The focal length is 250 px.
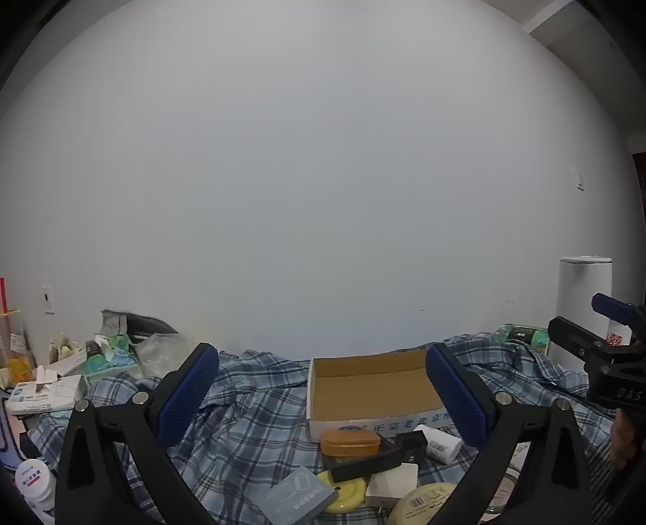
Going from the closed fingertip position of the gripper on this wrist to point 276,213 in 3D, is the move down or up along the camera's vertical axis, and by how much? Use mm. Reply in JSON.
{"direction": "up", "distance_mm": 155}

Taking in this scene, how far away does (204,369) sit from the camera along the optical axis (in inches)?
3.41

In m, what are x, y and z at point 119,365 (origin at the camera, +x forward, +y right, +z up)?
(0.248, -0.293, -0.133)

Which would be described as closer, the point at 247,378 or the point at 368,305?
the point at 247,378

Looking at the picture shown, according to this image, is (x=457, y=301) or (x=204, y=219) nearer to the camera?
(x=204, y=219)

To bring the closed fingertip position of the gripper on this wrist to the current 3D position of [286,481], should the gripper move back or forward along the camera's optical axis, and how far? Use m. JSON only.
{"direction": "forward", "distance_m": 0.035}

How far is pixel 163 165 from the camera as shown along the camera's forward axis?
17.51 inches

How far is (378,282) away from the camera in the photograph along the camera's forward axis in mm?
520

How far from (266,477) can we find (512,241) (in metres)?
0.76

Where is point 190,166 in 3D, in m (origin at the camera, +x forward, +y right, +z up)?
(0.454, -0.290, 0.232)

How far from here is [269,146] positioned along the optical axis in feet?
1.53

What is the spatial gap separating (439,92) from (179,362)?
2.868ft

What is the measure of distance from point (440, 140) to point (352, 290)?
1.410 feet

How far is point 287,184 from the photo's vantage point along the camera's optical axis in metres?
0.48

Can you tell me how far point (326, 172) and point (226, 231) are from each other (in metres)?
0.24

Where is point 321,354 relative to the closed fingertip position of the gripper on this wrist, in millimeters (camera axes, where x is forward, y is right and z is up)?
(389, -3, -143)

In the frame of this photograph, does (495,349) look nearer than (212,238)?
Yes

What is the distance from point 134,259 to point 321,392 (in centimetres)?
50.3

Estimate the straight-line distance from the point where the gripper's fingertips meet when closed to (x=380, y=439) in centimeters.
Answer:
18.1

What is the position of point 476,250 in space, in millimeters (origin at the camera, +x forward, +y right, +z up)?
(537, 385, 56)

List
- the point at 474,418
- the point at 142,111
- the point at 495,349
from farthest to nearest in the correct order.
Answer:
the point at 142,111, the point at 495,349, the point at 474,418

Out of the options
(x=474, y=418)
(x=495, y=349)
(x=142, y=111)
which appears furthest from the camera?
(x=142, y=111)

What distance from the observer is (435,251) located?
526mm

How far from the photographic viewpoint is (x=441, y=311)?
540 mm

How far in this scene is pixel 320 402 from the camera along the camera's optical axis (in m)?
0.34

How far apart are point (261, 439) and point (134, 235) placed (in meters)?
0.51

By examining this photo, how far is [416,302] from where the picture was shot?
1.743 feet
